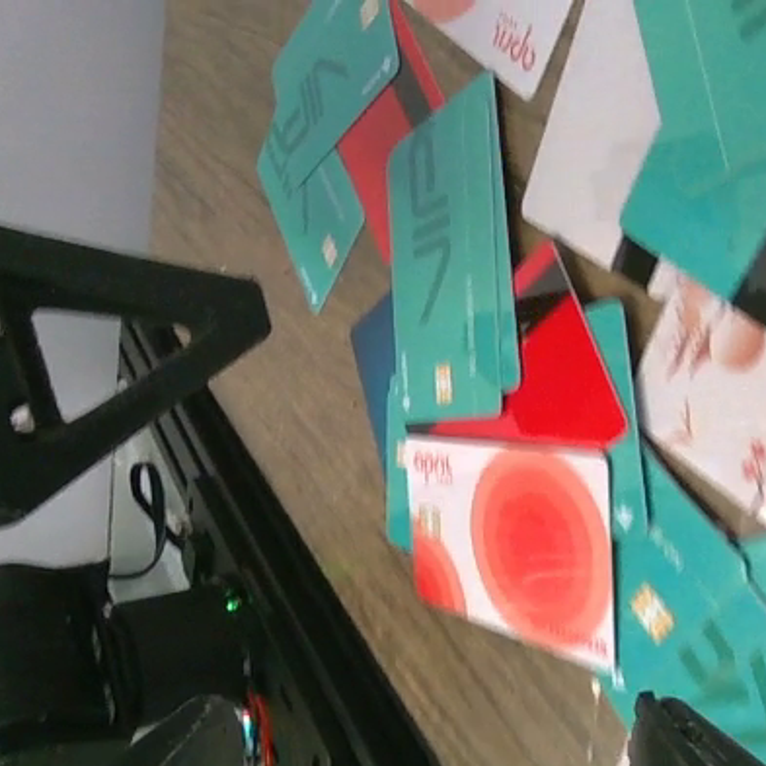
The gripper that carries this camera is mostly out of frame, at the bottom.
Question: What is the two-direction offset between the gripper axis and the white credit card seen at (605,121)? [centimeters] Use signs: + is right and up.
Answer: [3.8, 7.0]

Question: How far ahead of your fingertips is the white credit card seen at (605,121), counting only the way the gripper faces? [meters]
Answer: 0.119

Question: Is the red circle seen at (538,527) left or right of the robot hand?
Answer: right

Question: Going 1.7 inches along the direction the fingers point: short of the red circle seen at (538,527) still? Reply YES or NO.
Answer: YES

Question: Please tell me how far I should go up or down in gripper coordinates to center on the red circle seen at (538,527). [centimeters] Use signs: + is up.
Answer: -2.8

